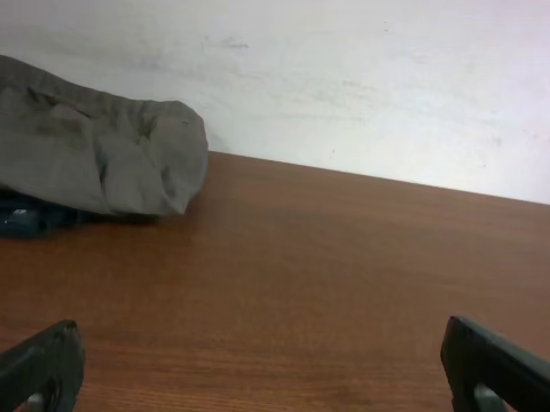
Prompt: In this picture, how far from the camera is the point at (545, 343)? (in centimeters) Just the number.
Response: 36.6

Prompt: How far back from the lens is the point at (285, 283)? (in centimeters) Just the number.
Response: 37.2

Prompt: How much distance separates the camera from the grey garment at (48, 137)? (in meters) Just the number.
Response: 0.361

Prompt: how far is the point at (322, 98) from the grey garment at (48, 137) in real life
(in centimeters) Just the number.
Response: 38.4

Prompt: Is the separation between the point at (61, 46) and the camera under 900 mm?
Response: Yes.

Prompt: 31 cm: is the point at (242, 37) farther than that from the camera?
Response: Yes.

